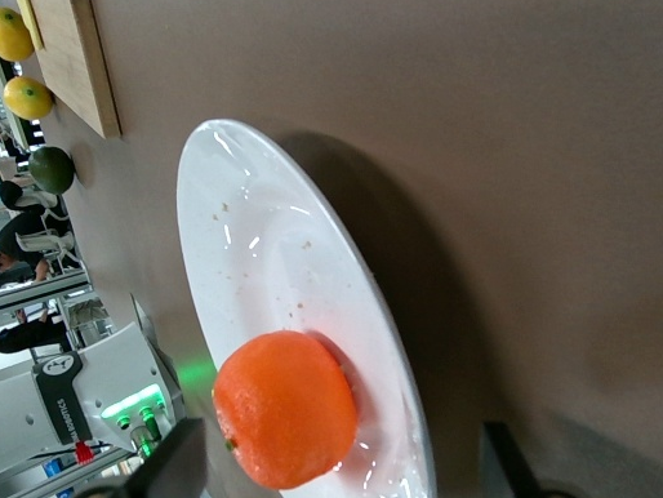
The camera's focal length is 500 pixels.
to point at the plate at x=275, y=263 how must the gripper move in left right and up down
In cm, please. No need to be exact. Reply in plain English.
It needs 4 centimeters to the left and 4 centimeters up.

Please estimate the fingertips' distance from the orange at x=283, y=400. In cm, please. No need to be exact. Reply in plain English.
That's about 6 centimeters.

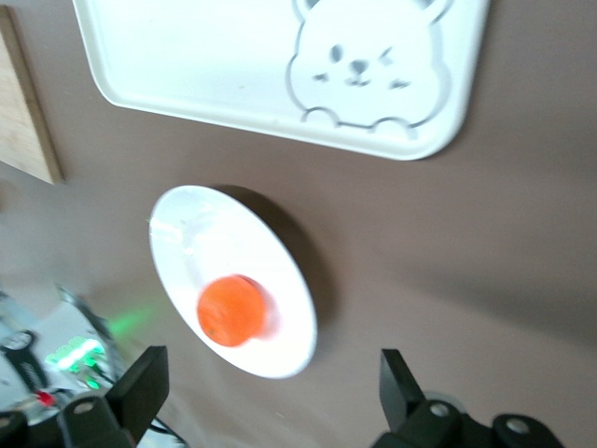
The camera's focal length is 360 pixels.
to point at the plate at x=206, y=237 how must the gripper move in left right and up down
In cm, please. No need to be exact. Reply in plain English.
It needs 9 centimeters to the left and 2 centimeters up.

Please estimate the fingertips' distance from the orange. In cm, please. No need to be exact. Reply in plain English.
That's about 19 centimeters.

